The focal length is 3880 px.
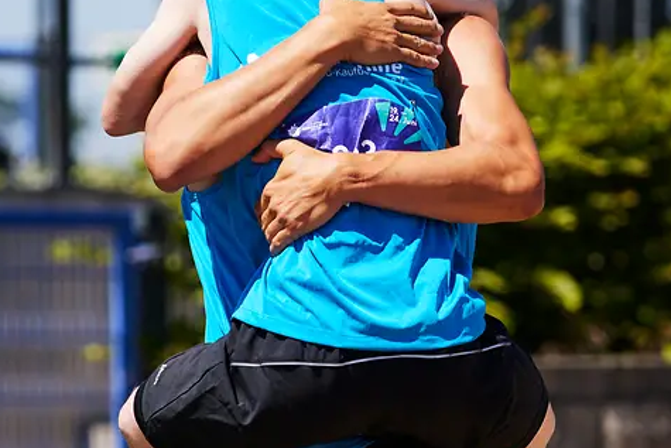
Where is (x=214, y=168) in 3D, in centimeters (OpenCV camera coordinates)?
(-17, -8, 540)

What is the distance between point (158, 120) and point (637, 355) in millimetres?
9374

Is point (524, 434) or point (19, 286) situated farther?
point (19, 286)

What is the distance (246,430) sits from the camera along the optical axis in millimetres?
5179

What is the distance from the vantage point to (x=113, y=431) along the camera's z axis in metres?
15.3

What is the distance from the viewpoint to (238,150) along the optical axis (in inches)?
211

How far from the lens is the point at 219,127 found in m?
5.33

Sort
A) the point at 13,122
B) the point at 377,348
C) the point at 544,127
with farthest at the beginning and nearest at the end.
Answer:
the point at 13,122, the point at 544,127, the point at 377,348

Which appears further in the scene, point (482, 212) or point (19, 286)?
point (19, 286)

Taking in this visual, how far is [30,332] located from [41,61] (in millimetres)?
3671

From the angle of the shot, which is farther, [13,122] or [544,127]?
[13,122]

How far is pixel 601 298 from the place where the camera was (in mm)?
14698

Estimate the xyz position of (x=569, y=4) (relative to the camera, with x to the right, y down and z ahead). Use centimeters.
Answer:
(116, -108, 1919)

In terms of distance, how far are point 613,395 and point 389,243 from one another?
820 centimetres

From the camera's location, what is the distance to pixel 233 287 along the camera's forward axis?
18.4 ft

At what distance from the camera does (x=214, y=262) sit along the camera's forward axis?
18.5ft

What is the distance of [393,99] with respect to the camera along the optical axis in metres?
5.55

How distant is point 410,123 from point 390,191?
0.23m

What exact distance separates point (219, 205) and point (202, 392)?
45 centimetres

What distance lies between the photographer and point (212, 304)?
5.68m

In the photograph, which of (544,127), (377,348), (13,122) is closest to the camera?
(377,348)

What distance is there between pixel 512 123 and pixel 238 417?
0.74 m

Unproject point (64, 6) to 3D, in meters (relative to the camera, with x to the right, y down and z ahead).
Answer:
(-1.30, -1.04, 18.53)
